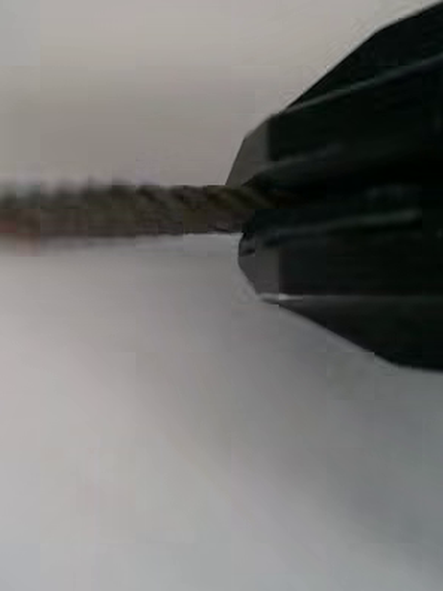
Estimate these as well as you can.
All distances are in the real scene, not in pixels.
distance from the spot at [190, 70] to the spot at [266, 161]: 5.6 cm
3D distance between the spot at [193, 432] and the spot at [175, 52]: 7.9 cm
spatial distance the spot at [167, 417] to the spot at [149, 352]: 1.4 cm
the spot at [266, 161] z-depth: 7.0 cm
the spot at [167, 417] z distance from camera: 12.5 cm
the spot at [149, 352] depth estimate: 12.3 cm
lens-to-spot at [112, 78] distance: 11.9 cm
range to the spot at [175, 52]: 11.8 cm
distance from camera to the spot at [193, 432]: 12.4 cm
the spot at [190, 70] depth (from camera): 11.6 cm
